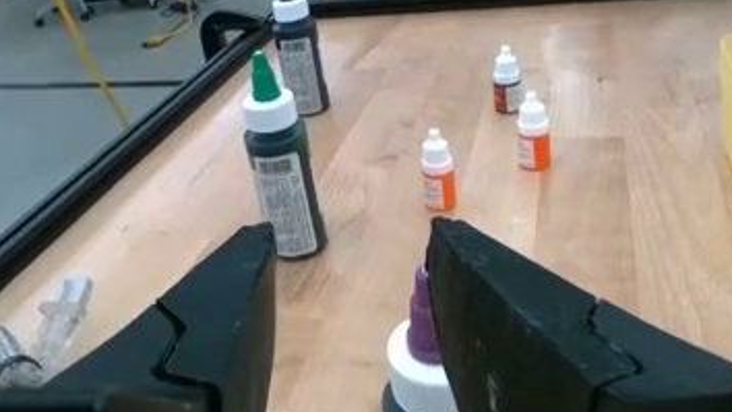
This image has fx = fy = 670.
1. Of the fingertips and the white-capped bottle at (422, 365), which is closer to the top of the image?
The fingertips
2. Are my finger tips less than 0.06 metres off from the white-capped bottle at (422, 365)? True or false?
False
